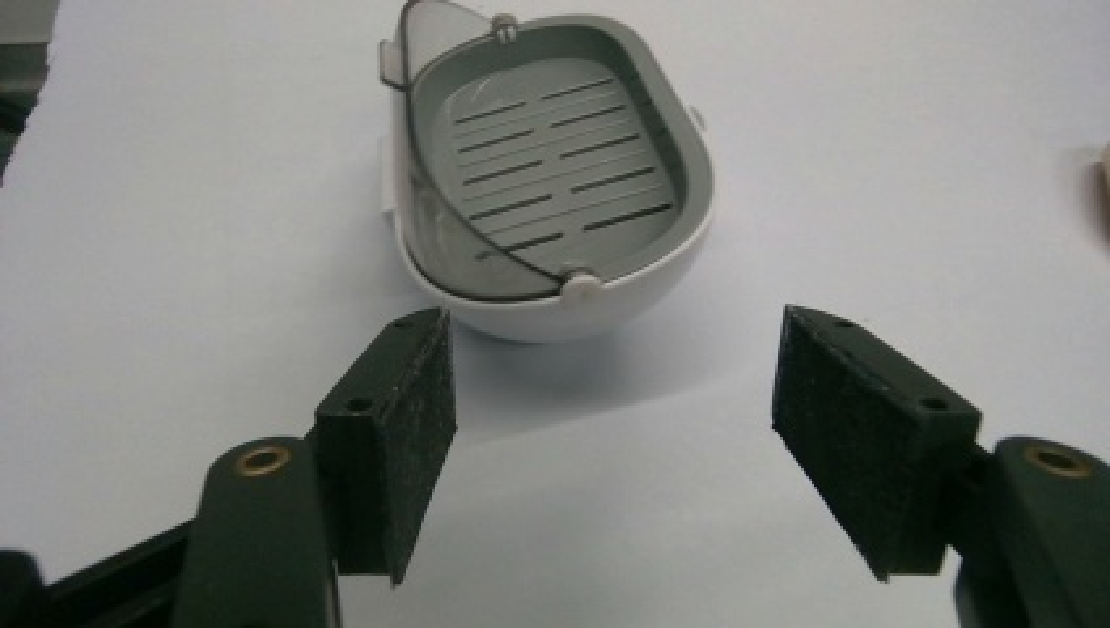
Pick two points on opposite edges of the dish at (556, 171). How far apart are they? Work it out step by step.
Actual size ≈ 9.3 cm
Edge pixels: (391, 171), (713, 171)
Size in pixels = 713 - 391 = 322 px
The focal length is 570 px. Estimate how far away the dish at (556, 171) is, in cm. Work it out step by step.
Distance = focal length × actual size / size in pixels = 570 × 9.3 / 322 = 16.5 cm
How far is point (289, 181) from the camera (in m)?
0.215
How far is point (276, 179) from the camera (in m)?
0.216
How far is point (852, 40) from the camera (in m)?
0.333
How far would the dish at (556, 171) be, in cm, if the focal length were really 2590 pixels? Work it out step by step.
Distance = focal length × actual size / size in pixels = 2590 × 9.3 / 322 = 74.8 cm
